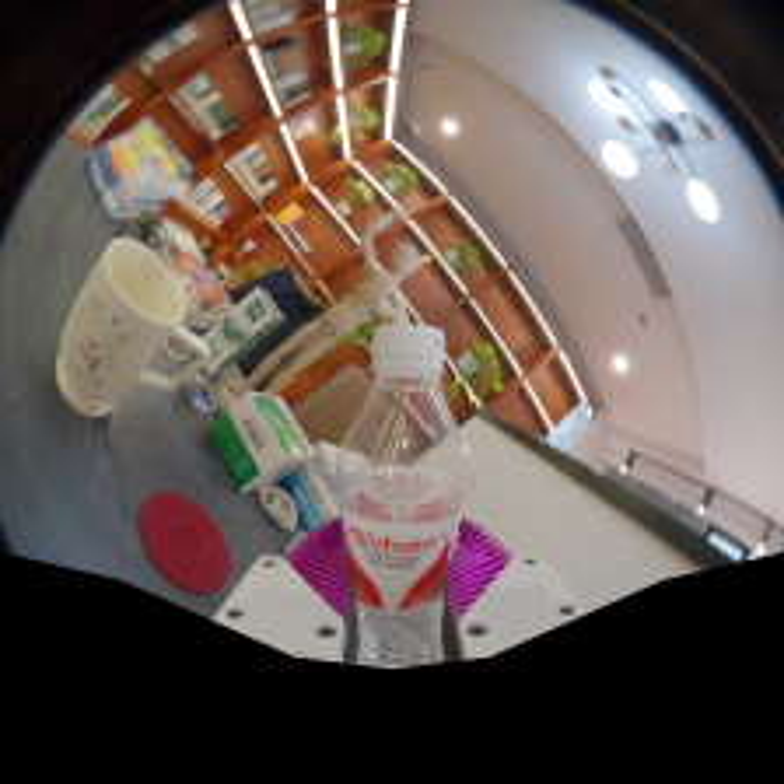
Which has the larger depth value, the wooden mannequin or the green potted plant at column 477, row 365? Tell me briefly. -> It's the green potted plant.
